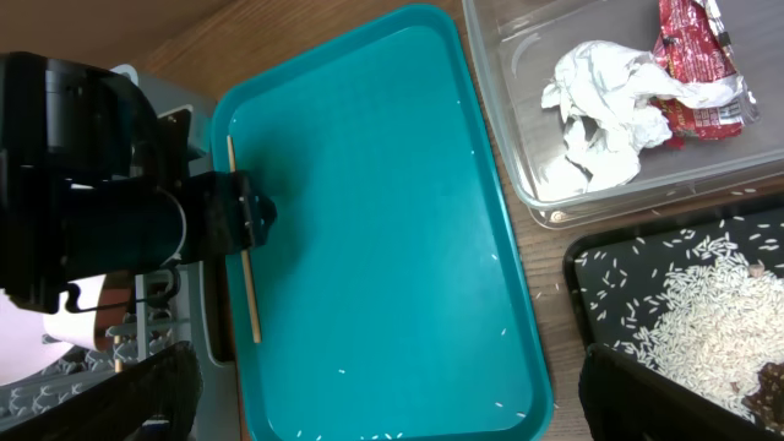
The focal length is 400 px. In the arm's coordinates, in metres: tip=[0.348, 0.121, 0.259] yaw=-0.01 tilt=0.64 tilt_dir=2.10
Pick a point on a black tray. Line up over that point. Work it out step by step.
Black tray: pixel (761, 210)
Spot straight below the gripper: (500, 290)
Error right in the picture ~ 0.181 m
Error up in the picture ~ 0.062 m
Picture right, in the arm's axes = (cos(yaw), sin(yaw)) = (cos(-0.01), sin(-0.01)) = (1.000, -0.010)
Picture up, in the arm's axes = (-sin(yaw), cos(yaw)) = (0.010, 1.000)
Move = error right * picture right + error up * picture up = 0.181 * (1.000, -0.010) + 0.062 * (0.010, 1.000) = (0.182, 0.060) m
New position = tip + move = (0.348, 0.121) + (0.182, 0.060) = (0.530, 0.181) m
Length of the move = sqrt(0.182**2 + 0.060**2) = 0.192 m
Lined up before moving (within 0.02 m)? 0.192 >= 0.02, so no
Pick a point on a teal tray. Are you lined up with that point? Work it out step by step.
Teal tray: pixel (398, 350)
Spot straight below the gripper: (500, 290)
Error right in the picture ~ -0.092 m
Error up in the picture ~ -0.058 m
Picture right, in the arm's axes = (cos(yaw), sin(yaw)) = (cos(-0.01), sin(-0.01)) = (1.000, -0.010)
Picture up, in the arm's axes = (-sin(yaw), cos(yaw)) = (0.010, 1.000)
Move = error right * picture right + error up * picture up = -0.092 * (1.000, -0.010) + (-0.058) * (0.010, 1.000) = (-0.093, -0.057) m
New position = tip + move = (0.348, 0.121) + (-0.093, -0.057) = (0.255, 0.064) m
Length of the move = sqrt((-0.093)**2 + (-0.057)**2) = 0.109 m
Lined up (within 0.02 m)? 0.109 >= 0.02, so no
